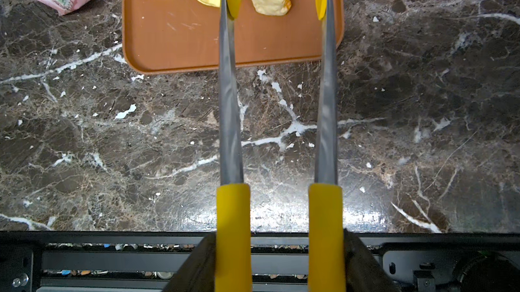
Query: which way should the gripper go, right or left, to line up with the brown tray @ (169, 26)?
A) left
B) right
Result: A
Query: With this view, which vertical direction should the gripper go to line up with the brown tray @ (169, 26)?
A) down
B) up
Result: B
